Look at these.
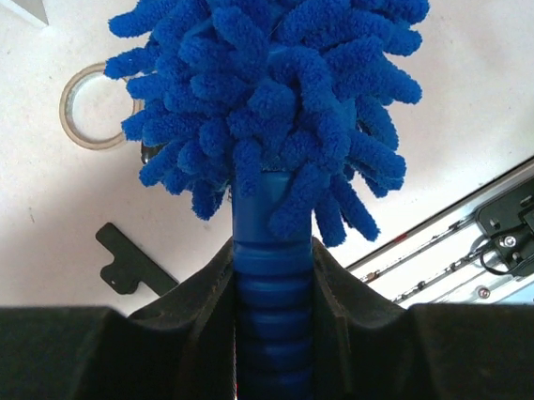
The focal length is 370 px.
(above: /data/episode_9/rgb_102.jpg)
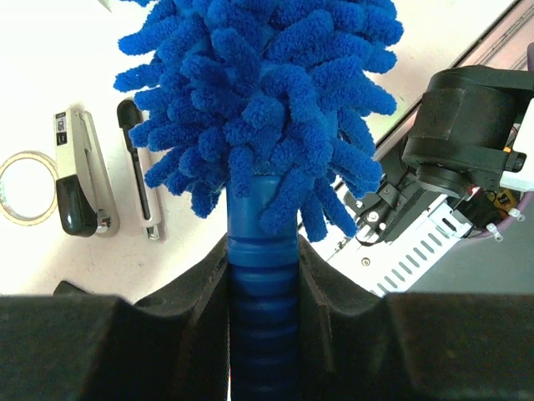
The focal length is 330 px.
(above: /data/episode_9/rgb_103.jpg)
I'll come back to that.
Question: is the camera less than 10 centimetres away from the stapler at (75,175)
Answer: No.

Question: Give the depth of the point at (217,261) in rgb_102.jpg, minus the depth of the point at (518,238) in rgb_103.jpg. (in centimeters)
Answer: -23.0 centimetres.

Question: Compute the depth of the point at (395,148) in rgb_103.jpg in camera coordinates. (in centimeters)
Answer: 34.8 centimetres.

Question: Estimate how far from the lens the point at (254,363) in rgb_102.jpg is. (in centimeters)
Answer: 10.7 centimetres.

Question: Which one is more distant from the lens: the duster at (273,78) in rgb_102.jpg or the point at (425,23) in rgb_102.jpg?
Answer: The point at (425,23) in rgb_102.jpg.

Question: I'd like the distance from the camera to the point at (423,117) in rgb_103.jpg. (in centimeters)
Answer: 23.8 centimetres.

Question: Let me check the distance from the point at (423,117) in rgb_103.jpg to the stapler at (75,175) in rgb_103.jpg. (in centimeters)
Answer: 34.2 centimetres.

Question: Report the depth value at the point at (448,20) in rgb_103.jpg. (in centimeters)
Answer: 34.5 centimetres.

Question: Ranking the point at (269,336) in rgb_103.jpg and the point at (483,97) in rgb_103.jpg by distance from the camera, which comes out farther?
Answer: The point at (483,97) in rgb_103.jpg.

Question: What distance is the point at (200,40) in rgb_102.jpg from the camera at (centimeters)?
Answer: 9.3 centimetres.

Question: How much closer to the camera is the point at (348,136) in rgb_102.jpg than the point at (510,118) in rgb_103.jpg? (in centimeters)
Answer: 10.5 centimetres.

